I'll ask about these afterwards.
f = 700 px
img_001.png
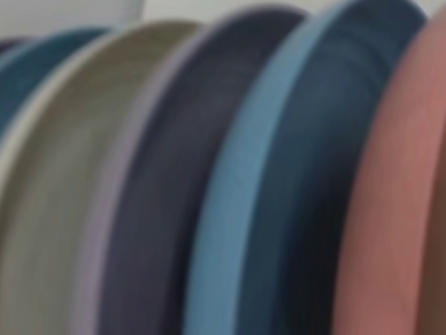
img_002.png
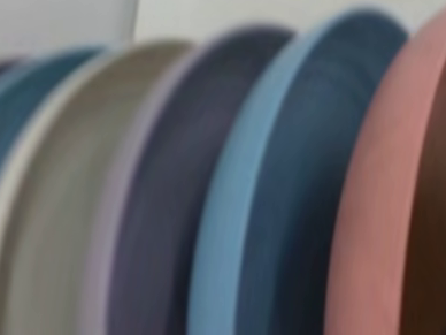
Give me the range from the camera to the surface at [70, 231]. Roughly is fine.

23 cm

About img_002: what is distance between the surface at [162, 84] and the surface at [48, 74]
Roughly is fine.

7 cm

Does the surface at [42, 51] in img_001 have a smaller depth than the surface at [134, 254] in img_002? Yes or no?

no

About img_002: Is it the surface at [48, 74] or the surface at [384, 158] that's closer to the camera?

the surface at [384, 158]

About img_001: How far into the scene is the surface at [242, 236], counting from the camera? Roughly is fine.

15 cm

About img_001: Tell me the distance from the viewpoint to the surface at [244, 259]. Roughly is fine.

15 cm

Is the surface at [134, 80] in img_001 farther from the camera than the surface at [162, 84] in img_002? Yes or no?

yes

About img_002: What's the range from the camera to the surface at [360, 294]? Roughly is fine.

14 cm

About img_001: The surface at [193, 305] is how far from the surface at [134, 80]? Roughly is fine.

11 cm

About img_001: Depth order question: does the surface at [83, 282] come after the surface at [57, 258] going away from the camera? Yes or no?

no

